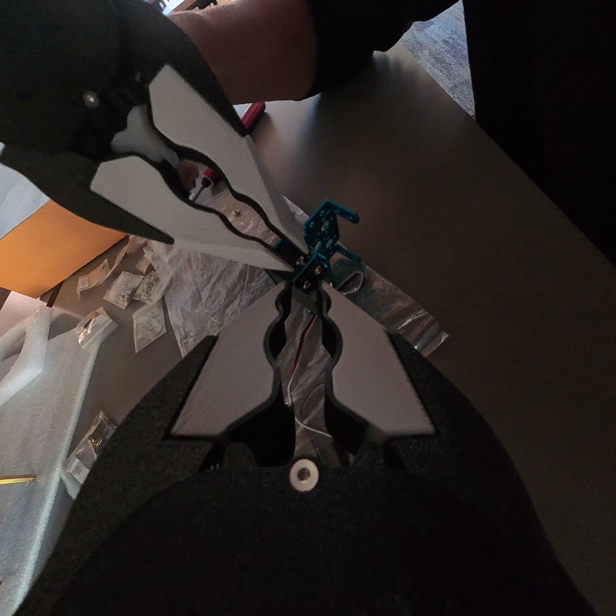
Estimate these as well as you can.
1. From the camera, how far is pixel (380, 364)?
I'd estimate 0.082 metres.
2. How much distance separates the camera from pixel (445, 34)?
The depth is 1.612 metres.
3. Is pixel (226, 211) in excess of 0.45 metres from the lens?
Nope
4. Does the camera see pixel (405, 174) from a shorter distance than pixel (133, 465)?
Nope
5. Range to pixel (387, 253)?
I'd say 0.202 metres.
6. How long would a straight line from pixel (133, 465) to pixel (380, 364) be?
Somewhere around 0.068 metres.
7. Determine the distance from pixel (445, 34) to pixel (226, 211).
Approximately 2.263 metres.
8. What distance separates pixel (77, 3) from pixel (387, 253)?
Estimated: 0.196 metres.
